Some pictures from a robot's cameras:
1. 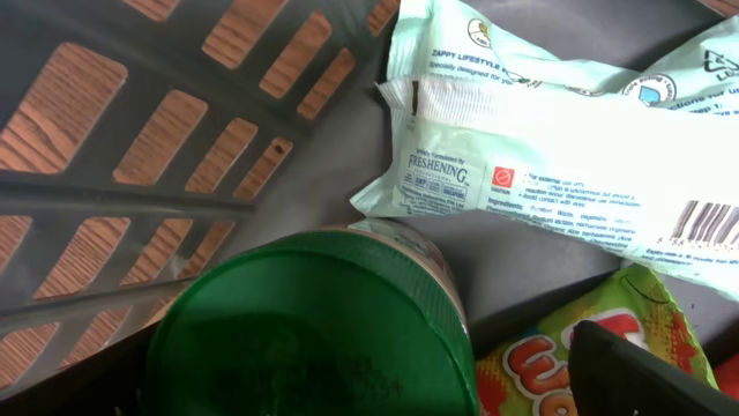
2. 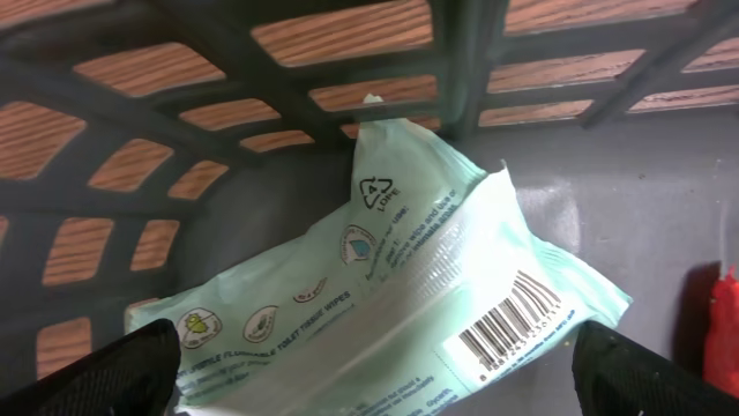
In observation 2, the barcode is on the right.
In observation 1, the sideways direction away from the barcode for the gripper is left.
